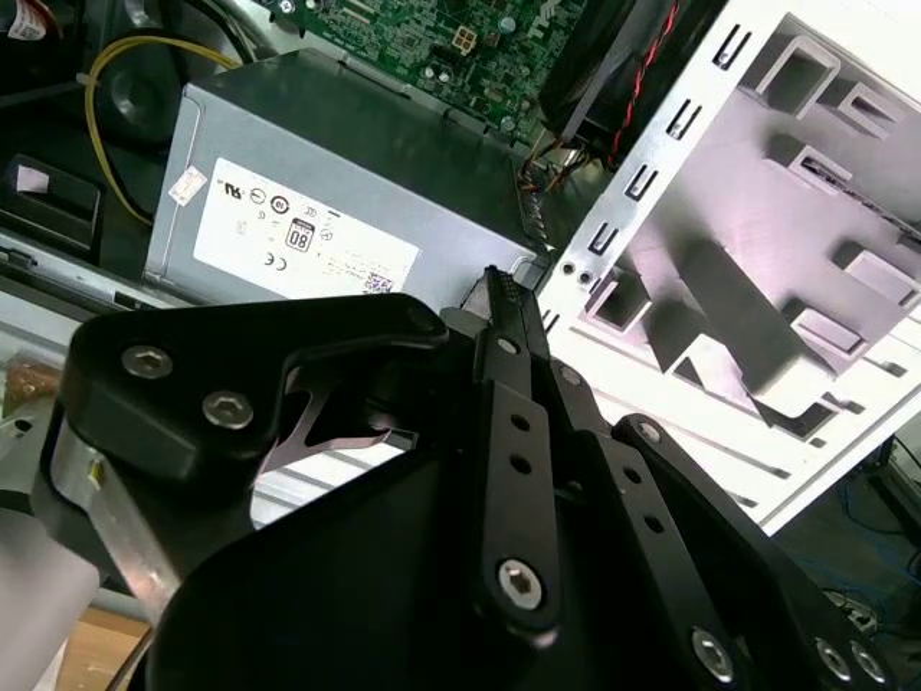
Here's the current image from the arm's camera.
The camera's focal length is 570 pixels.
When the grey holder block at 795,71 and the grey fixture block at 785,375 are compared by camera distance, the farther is the grey holder block.
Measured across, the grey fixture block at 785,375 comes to 3 cm.
